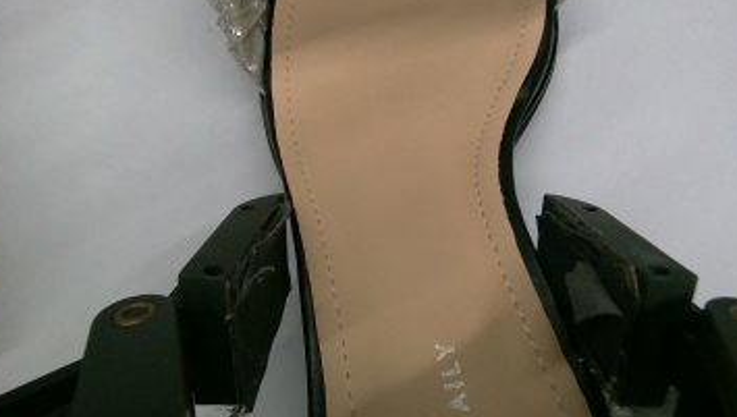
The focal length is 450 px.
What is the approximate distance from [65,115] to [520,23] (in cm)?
13.7

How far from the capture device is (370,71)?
0.118m

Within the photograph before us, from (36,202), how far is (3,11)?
6.7 centimetres

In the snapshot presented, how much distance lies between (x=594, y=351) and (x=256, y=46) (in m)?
0.106

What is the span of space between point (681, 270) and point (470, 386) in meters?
0.038

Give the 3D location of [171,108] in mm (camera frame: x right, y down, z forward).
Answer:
(-60, -30, 136)

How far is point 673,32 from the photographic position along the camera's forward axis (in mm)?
137

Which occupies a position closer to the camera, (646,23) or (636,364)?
(636,364)

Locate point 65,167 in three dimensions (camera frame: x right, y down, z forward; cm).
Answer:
(-9.0, -1.2, 13.3)

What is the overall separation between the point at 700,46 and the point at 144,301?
0.543 ft

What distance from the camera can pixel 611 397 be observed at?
2.80 inches

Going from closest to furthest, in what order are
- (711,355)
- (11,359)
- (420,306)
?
(711,355)
(420,306)
(11,359)

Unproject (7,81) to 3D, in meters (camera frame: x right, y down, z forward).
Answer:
(-0.113, -0.039, 0.140)

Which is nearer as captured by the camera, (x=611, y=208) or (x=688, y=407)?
(x=688, y=407)

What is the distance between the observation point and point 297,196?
0.088 m

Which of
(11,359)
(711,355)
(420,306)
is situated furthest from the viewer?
(11,359)

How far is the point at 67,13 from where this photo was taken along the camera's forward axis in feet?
0.474

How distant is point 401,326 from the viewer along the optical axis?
0.272 feet

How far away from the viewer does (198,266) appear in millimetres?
70

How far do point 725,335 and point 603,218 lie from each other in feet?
0.091

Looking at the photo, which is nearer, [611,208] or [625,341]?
[625,341]

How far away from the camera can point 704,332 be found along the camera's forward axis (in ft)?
0.203

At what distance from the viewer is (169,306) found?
6.7 cm
